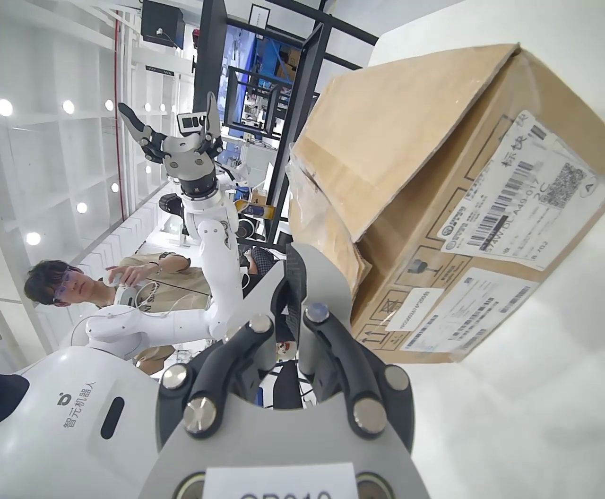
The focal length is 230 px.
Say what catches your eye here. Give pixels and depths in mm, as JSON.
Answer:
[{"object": "box", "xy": [425, 142], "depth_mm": 121}]

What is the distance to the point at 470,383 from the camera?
0.772 feet

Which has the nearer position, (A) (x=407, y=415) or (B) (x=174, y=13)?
(A) (x=407, y=415)

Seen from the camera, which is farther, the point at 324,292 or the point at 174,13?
the point at 174,13

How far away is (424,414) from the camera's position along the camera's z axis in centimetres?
28.3

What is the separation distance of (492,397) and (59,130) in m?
5.426

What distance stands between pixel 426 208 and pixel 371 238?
0.051 m

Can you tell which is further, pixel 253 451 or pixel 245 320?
pixel 245 320

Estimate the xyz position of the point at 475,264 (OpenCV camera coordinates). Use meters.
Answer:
(0.128, 0.013, 0.161)

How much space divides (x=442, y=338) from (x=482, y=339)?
0.189 feet

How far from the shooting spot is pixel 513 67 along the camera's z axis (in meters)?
0.091

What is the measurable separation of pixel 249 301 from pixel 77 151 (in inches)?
218.86

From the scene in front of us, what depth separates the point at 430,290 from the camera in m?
0.171

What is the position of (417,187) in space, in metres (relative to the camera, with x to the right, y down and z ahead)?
(0.074, -0.037, 0.139)

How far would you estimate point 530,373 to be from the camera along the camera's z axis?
18.6cm

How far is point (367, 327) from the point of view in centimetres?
18.4

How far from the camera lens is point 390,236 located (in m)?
0.158

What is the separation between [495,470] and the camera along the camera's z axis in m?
0.194
